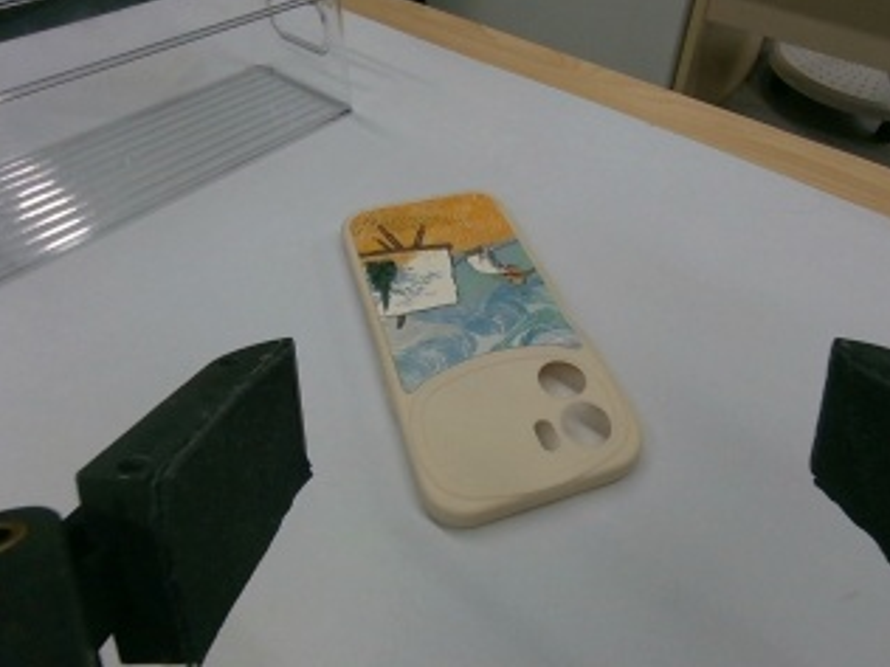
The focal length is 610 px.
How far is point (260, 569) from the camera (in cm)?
19.0
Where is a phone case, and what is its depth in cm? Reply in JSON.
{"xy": [514, 412], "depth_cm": 21.9}
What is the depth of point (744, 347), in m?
0.26
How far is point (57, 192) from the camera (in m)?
0.31
